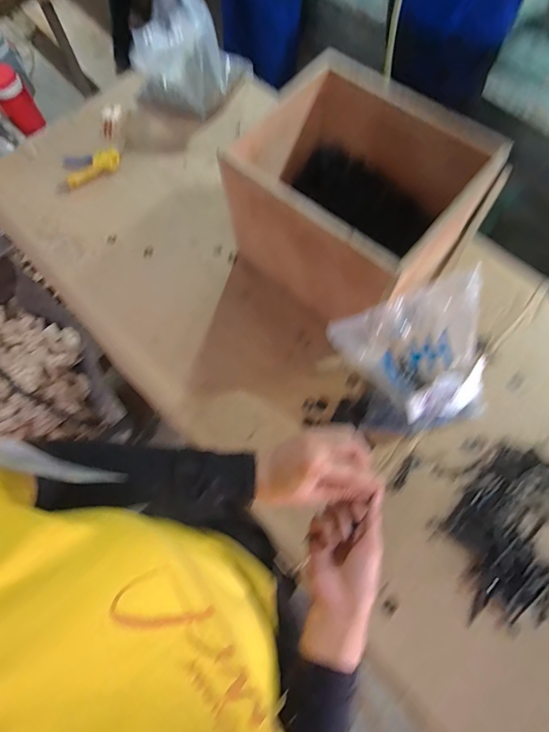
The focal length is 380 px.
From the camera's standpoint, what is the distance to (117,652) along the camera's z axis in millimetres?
183

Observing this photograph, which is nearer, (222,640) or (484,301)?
(222,640)

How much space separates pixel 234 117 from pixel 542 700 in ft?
3.868

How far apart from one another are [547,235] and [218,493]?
65.74 inches

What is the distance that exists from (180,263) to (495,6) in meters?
0.751

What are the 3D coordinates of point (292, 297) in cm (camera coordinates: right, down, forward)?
(3.5, -12.9, 70.9)

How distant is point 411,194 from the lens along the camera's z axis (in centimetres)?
64.0

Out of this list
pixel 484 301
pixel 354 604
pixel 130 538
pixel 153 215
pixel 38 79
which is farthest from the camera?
pixel 38 79

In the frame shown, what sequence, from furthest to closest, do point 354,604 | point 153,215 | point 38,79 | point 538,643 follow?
point 38,79 > point 153,215 > point 538,643 > point 354,604

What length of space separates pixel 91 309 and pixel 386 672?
76.1 centimetres

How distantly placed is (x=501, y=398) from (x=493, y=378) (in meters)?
0.036

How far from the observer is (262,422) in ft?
2.088

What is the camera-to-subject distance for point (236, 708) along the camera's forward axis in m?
0.214

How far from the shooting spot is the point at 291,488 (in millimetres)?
383

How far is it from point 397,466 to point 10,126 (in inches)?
97.25

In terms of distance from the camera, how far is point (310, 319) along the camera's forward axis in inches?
27.26

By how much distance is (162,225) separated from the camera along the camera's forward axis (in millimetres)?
797

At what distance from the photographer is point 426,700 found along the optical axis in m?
0.492

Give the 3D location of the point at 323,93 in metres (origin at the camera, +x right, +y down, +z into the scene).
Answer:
(0.080, -0.445, 0.612)

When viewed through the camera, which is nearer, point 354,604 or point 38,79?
point 354,604

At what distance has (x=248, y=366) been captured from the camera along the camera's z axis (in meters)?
0.683

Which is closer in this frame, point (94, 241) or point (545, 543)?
point (545, 543)

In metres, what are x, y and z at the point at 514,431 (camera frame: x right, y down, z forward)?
(0.397, 0.108, 0.620)
